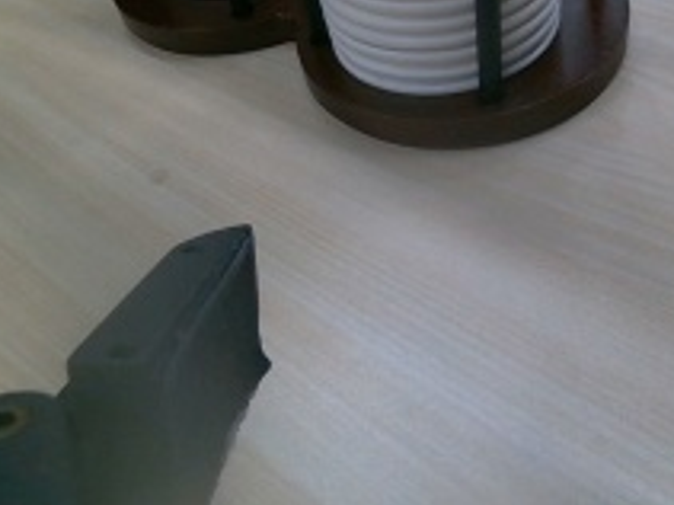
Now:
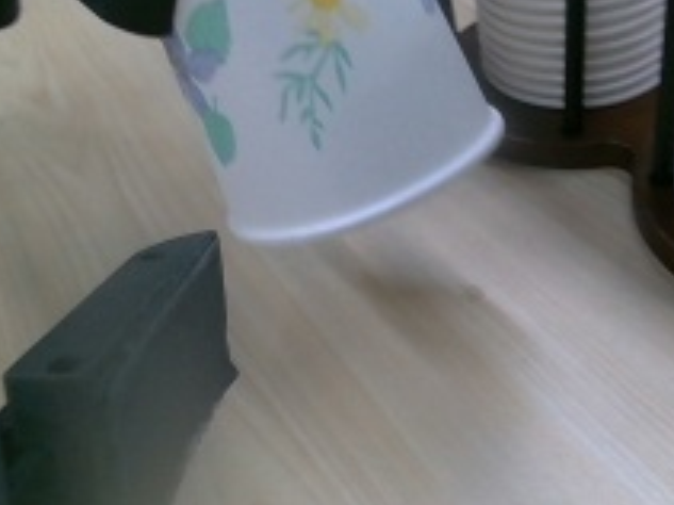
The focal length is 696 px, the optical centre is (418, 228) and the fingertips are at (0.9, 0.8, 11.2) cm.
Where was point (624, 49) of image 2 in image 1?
out of view
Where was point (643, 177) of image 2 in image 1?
[305, 41]
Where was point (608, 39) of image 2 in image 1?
out of view
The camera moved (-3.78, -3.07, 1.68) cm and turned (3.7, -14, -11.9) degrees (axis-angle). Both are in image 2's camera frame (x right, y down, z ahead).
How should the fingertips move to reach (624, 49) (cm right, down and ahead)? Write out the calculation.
Match in image 1: out of view, so can't triangulate
Depth by eye ≈ 22.6 cm
Right of the camera = (x - centre x) · depth / focal length = (624 - 418) · 22.6 / 696 = 6.7 cm
Down from the camera = (y - centre y) · depth / focal length = (49 - 228) · 22.6 / 696 = -5.8 cm
From the fingertips = (right, down, depth) - fingertips = (6.7, -5.8, 22.6) - (0.9, 0.8, 11.2) = (5.8, -6.6, 11.4) cm
If I closed now, would that point be between the fingertips? no
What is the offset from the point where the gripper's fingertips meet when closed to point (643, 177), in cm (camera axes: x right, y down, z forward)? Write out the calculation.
Match in image 1: (305, 41)
Lens distortion: small
Corrected for the turn = (305, 41) rotated by (-3.7, 14, 11.9) degrees = (511, 87)
Parallax in x = 511 - 643 = -132 px
Pixels from centre = 511 - 418 = 93 px
Depth = (focal length · move right - pixels from centre · move ahead) / parallax = (696 · (-3.78) - 93 · 1.68) / (-132) = (-2630.88 - 156.24) / (-132) = -2787.12 / (-132) = 21.1 cm
Right of the camera = (x - centre x) · depth / focal length = (643 - 418) · 21.1 / 696 = 6.8 cm
Down from the camera = (y - centre y) · depth / focal length = (177 - 228) · 21.1 / 696 = -1.5 cm
From the fingertips = (right, down, depth) - fingertips = (6.8, -1.5, 21.1) - (0.9, 0.8, 11.2) = (5.9, -2.3, 9.9) cm
If I closed now, would that point be between the fingertips? no
